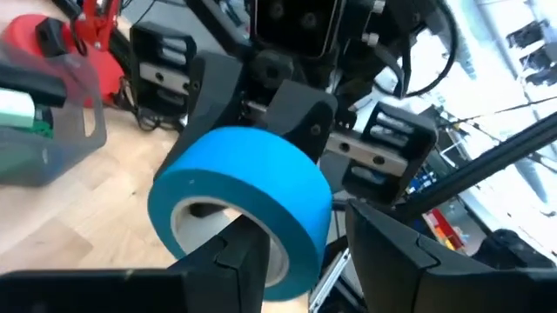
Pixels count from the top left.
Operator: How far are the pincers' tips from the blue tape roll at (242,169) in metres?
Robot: 0.04 m.
